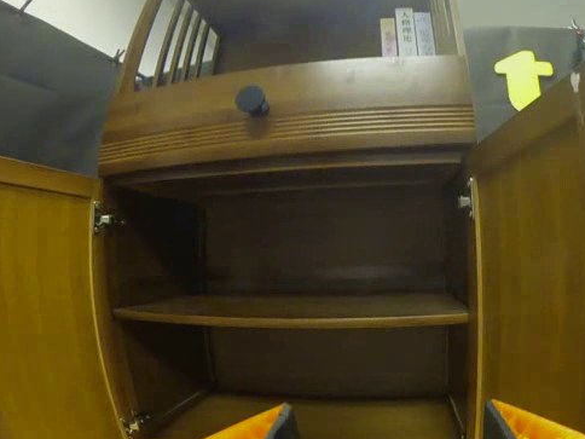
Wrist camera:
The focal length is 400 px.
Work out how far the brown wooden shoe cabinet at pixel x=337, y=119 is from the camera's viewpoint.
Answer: The brown wooden shoe cabinet at pixel x=337, y=119 sits about 18.0 inches away.
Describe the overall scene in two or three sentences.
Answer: A brown wooden cabinet stands with both lower doors swung open, showing an empty interior with a shelf across the middle. Above it is a drawer front with a round dark knob, and a few books stand in an open section at the top. Orange and black gripper tips show at the bottom edge, and a yellow shape is visible at the upper right.
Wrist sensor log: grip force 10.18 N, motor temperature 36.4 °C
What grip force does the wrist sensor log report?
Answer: The reported grip force is 10.18 N.
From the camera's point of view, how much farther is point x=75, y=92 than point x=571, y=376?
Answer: Depth difference is 36.9 inches.
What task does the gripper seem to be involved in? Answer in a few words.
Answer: Opening or closing cabinet doors
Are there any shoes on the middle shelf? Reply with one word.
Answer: No
